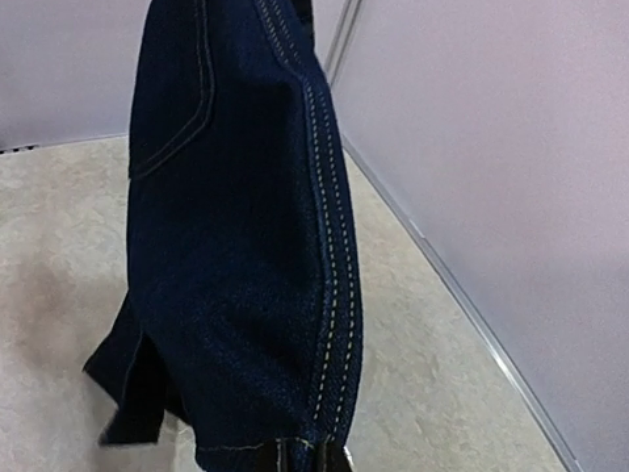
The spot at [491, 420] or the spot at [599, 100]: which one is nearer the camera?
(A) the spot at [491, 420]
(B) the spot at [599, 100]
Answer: (B) the spot at [599, 100]
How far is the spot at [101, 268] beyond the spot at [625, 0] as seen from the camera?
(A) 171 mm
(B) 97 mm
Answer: (A) 171 mm
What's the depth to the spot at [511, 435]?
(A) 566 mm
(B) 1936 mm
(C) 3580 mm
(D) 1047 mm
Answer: (A) 566 mm
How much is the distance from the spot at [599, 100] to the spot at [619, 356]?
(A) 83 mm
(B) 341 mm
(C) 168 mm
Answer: (B) 341 mm
